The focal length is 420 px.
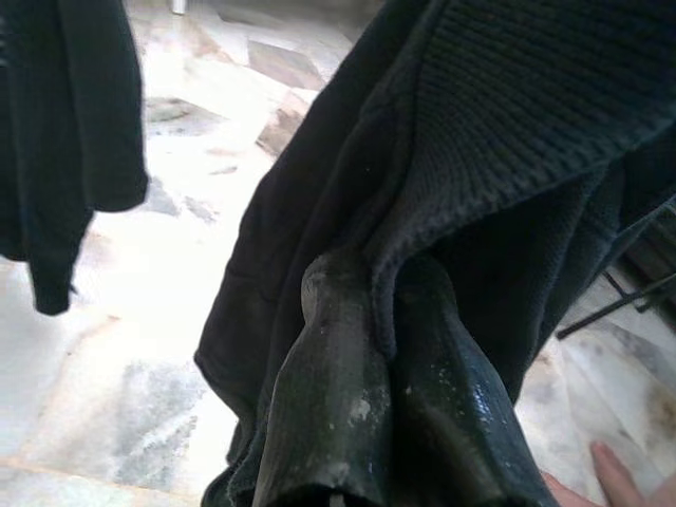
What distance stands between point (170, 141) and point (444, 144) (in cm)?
109.3

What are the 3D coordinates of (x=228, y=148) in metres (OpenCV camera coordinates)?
(-0.286, -0.283, 1.094)

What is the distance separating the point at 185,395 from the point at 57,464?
189 mm

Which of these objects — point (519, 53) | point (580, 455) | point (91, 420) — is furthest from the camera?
point (580, 455)

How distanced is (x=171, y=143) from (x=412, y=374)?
1104 millimetres

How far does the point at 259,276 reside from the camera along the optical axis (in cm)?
14.2

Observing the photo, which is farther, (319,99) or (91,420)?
(91,420)

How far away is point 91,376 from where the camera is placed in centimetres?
66.3

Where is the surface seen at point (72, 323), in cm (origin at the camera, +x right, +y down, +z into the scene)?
(-44.7, 11.2, 70.1)

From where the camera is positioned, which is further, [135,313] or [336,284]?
[135,313]

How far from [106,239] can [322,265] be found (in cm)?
86.7

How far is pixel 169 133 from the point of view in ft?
3.446

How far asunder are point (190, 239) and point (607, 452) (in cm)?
101.6

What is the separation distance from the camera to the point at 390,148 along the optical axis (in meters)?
0.083

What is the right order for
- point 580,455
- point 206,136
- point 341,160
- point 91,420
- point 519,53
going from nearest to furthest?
point 519,53 < point 341,160 < point 91,420 < point 580,455 < point 206,136

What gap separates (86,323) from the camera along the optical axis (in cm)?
70.9

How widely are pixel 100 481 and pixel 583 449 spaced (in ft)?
3.091

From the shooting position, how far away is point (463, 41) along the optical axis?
63 millimetres

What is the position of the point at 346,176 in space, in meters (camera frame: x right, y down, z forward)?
(0.002, -0.018, 0.095)

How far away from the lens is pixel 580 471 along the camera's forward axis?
34.86 inches

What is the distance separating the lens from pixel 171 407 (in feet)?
2.245

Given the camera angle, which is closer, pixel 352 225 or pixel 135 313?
pixel 352 225

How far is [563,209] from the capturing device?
3.40 inches
